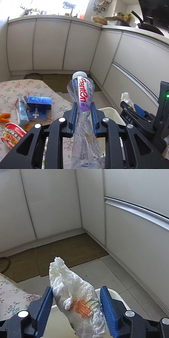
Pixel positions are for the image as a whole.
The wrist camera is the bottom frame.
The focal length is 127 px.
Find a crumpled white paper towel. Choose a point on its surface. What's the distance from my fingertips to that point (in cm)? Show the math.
Where the fingertips would meet: at (77, 293), depth ≈ 12.9 cm
Crumpled white paper towel: at (77, 297), depth ≈ 10.4 cm
Ahead = object depth − fingertip depth = 10.4 − 12.9 = -2.5 cm
Right of the fingertips ≈ -0.1 cm
Down from the fingertips ≈ -0.4 cm
Distance = √(ahead² + right² + down²) = √((-2.5)² + (-0.1)² + (-0.4)²) = 2.5 cm
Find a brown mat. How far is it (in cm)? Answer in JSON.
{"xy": [69, 250], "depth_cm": 95.9}
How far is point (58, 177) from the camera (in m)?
0.775
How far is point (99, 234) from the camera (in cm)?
80.7
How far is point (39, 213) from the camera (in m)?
0.883
